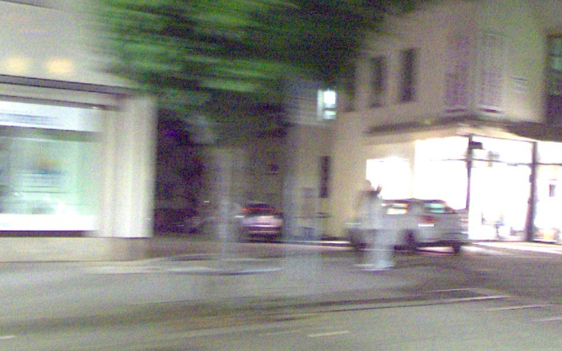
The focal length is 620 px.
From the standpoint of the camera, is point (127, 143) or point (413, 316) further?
point (127, 143)

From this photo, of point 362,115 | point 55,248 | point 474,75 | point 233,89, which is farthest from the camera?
point 362,115

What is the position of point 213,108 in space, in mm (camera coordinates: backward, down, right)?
(-7112, -733, -783)

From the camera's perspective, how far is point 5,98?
10.7m

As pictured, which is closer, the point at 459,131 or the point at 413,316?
the point at 413,316

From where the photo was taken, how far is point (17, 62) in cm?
1065

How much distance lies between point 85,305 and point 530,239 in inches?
627

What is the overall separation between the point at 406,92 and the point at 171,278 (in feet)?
52.2

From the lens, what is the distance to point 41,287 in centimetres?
804

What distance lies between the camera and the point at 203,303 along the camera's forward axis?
7541 mm

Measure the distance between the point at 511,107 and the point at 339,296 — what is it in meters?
14.1

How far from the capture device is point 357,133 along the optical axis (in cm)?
2459

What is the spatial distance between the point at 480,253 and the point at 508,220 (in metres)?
9.76

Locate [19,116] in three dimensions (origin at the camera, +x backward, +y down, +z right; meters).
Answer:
(-10.74, -0.99, -4.58)

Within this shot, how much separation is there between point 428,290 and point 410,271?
6.67ft

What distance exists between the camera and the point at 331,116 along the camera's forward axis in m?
28.4

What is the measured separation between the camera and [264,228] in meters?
25.0

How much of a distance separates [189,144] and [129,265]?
4442 centimetres

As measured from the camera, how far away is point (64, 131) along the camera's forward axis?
11555mm

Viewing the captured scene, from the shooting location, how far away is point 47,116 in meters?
11.0

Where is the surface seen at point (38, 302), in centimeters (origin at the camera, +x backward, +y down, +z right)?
(-714, 143, -286)

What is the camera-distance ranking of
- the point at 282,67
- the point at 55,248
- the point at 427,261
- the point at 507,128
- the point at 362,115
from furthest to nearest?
the point at 362,115, the point at 507,128, the point at 427,261, the point at 55,248, the point at 282,67
